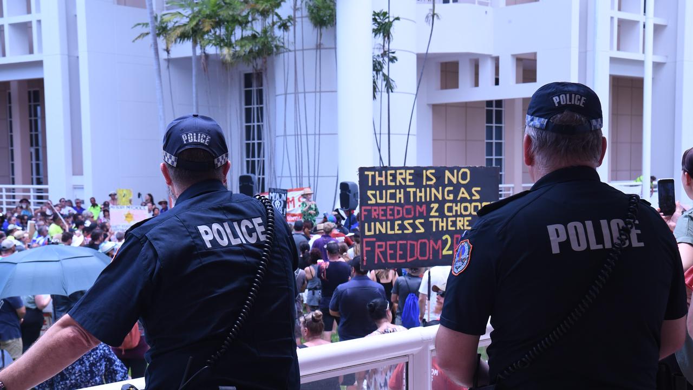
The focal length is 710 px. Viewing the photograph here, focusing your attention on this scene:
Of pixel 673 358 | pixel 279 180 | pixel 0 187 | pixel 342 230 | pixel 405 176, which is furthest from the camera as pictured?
pixel 0 187

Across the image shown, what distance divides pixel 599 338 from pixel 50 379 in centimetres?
489

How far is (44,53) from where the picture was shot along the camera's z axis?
26.7 meters

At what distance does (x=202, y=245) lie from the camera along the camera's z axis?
6.95ft

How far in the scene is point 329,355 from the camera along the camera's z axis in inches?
114

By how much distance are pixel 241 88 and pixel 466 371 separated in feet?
93.2

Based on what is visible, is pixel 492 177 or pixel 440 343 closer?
pixel 440 343

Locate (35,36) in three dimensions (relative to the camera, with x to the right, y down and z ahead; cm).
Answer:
(-1182, -604, 2692)

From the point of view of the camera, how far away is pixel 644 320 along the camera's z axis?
2035 millimetres

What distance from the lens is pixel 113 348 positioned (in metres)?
6.56

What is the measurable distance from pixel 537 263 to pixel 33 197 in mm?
30644

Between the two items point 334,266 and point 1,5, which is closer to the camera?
point 334,266

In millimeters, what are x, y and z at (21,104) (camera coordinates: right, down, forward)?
(-14401, -4017, 31391)

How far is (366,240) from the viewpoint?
7.78 m

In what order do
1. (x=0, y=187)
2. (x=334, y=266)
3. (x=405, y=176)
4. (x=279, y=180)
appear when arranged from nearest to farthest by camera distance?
(x=405, y=176) → (x=334, y=266) → (x=279, y=180) → (x=0, y=187)

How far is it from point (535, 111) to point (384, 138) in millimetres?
22598

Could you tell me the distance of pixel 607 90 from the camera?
82.7ft

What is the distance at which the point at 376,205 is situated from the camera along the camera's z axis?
795 centimetres

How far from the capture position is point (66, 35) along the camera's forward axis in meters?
26.7

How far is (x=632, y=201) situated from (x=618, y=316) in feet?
1.19

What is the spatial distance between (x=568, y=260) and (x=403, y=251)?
5.99m

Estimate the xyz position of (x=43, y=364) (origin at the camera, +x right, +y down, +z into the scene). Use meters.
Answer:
(-0.80, 0.45, 1.88)

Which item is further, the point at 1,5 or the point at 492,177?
the point at 1,5
